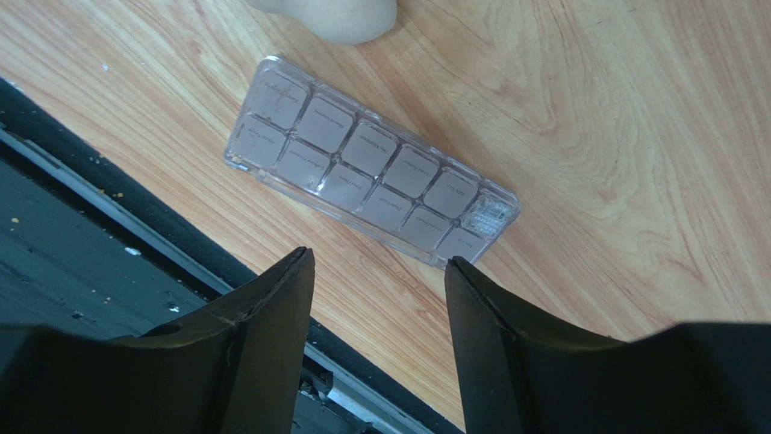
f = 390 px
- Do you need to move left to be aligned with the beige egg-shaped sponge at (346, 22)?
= yes
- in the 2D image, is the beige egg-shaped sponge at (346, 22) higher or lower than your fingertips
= higher
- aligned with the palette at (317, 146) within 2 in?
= yes
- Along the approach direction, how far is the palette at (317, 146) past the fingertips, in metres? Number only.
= 0.045
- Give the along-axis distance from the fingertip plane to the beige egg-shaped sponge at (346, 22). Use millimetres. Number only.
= 44
